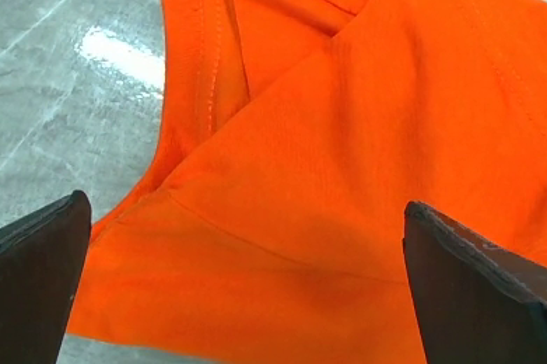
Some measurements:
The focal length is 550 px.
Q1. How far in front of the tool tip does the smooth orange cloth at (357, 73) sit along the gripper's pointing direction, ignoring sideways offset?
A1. 11.4cm

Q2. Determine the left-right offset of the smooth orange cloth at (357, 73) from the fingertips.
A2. right: 4.8cm

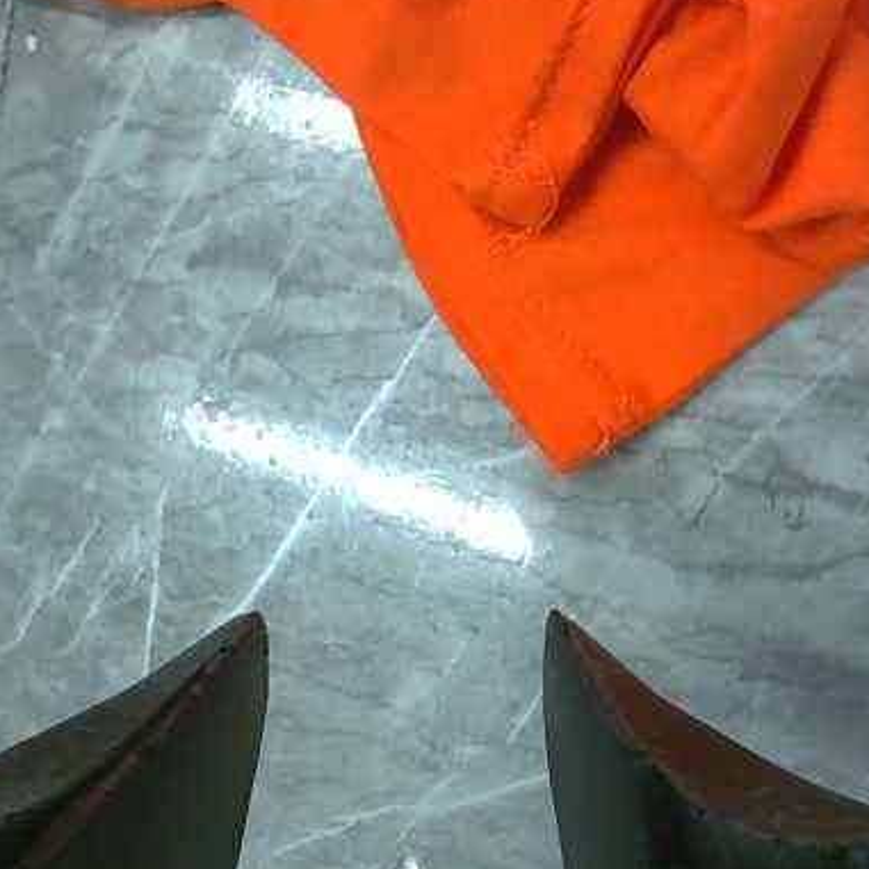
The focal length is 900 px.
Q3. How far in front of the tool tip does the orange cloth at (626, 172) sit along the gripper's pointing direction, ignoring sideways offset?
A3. 9.4cm

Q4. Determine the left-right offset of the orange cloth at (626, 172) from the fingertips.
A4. right: 4.5cm

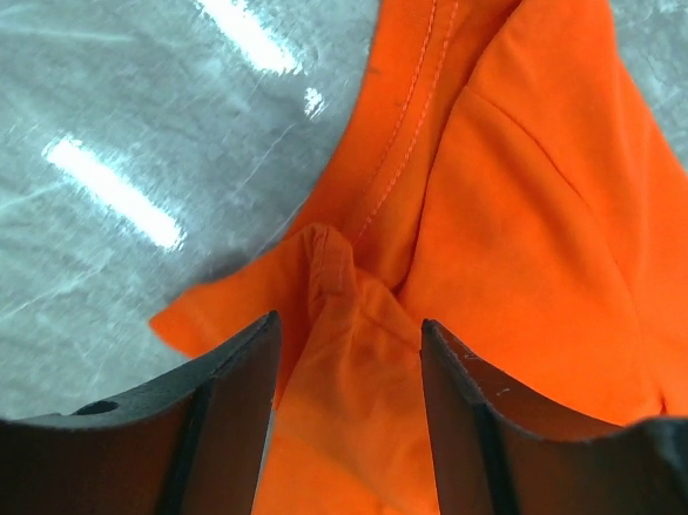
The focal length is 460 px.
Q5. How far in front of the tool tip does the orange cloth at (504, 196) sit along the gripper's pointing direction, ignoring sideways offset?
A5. 7.1cm

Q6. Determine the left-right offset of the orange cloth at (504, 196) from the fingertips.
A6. right: 6.4cm

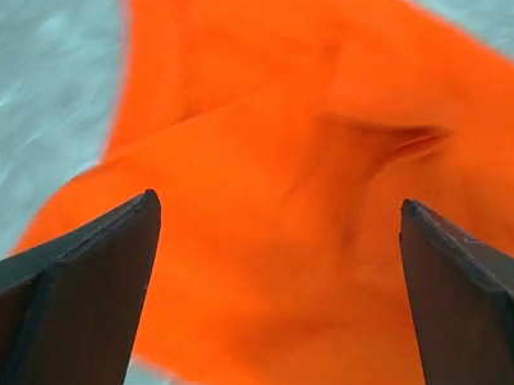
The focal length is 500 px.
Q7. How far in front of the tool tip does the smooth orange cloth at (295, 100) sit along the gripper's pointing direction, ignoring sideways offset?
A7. 9.0cm

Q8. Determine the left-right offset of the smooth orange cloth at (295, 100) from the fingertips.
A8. right: 0.3cm

